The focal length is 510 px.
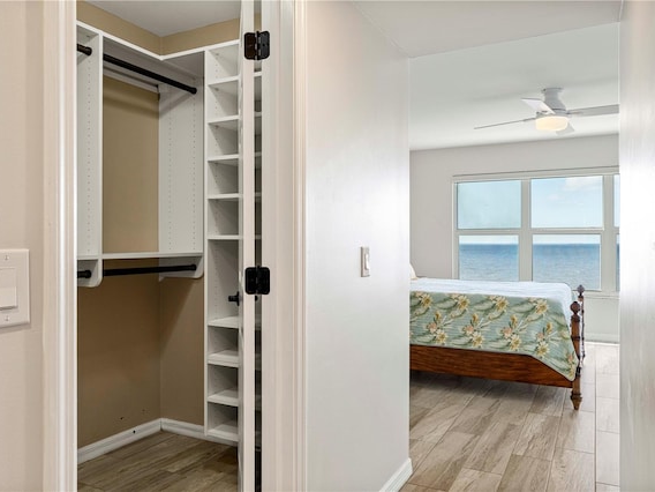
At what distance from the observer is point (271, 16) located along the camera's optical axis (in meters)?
1.69

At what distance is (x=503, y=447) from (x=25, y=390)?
300 cm

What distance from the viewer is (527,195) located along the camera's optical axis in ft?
22.3

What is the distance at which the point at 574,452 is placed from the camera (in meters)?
3.09

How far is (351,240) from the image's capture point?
2008 millimetres

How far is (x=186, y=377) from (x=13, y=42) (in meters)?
2.75

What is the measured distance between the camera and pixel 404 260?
2596 mm

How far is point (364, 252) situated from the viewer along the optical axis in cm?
210

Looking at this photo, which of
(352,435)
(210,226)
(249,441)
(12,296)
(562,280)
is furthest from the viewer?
(562,280)

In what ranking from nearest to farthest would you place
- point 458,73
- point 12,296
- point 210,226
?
point 12,296 → point 210,226 → point 458,73

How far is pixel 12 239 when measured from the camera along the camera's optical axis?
79 centimetres

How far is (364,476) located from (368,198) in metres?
1.17

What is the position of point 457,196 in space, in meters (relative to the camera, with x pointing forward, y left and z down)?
(7.25, -1.83, -0.69)

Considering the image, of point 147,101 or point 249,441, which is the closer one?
point 249,441

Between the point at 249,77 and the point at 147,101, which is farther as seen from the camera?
the point at 147,101

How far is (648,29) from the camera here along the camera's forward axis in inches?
43.9

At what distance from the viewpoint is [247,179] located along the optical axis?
1.70 metres

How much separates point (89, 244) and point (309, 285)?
1572 millimetres

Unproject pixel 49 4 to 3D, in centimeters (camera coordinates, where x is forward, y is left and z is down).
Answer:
(83, 45, -39)

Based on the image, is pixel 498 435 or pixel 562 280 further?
pixel 562 280

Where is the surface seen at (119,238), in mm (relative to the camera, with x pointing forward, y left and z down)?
(3086, 1255, -45)

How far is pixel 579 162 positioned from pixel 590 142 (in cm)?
26

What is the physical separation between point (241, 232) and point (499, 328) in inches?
121
